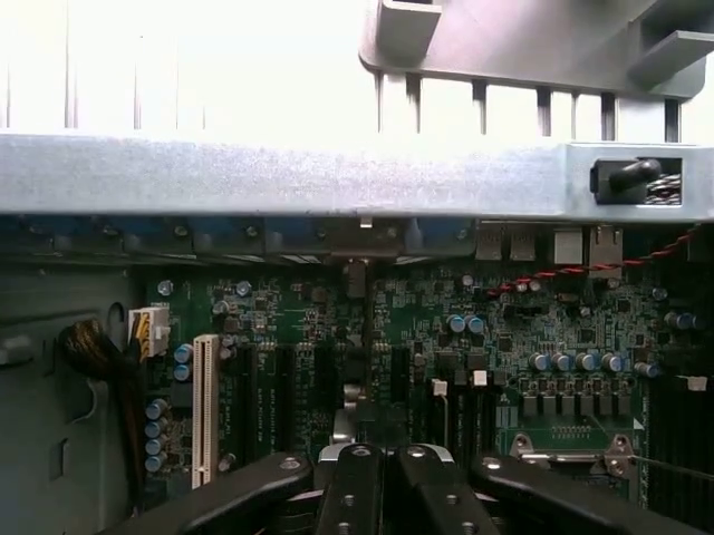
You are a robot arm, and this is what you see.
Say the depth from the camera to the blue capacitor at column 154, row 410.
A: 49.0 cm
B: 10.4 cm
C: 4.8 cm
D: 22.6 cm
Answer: D
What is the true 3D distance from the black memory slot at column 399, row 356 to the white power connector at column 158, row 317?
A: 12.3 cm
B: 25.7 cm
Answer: A
